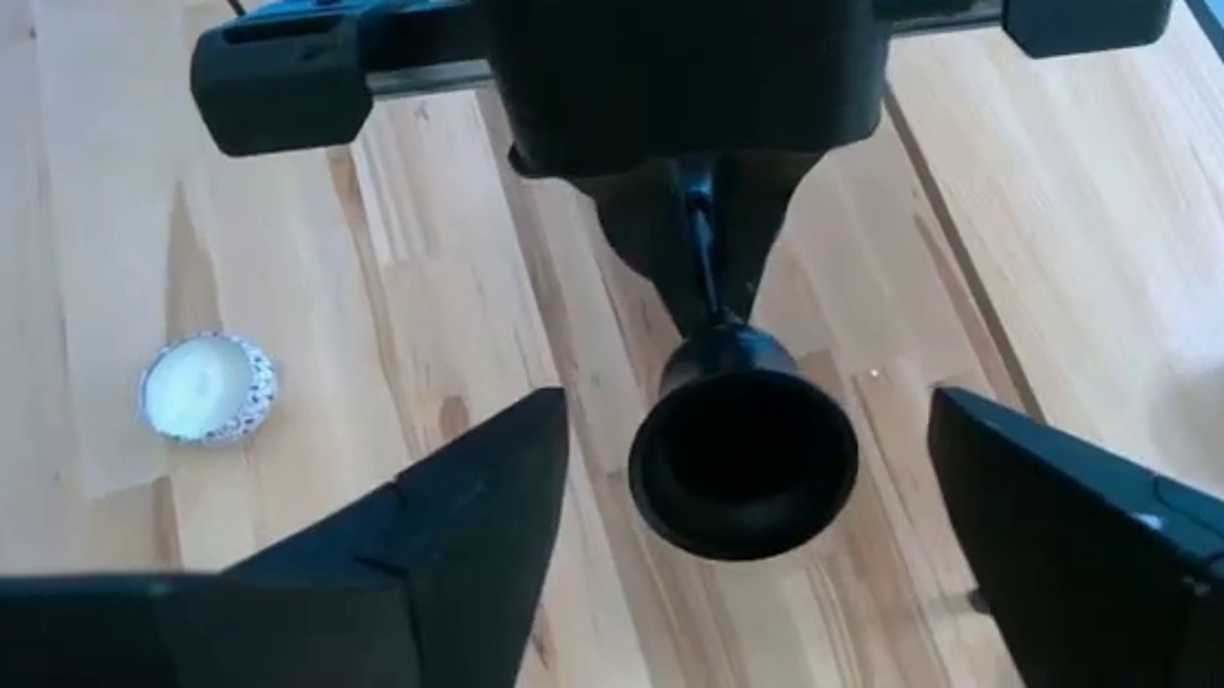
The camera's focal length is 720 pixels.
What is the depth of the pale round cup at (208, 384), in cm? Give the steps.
Real size ≈ 6.1 cm
Endpoints: (208, 334), (208, 444)
Size in pixels = 444 − 334 = 110 px
Depth = focal length × real size / size in pixels = 720 × 6.1 / 110 = 39.9 cm
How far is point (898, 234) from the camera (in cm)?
50.1
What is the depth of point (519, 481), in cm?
8.2
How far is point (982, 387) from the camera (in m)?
0.472
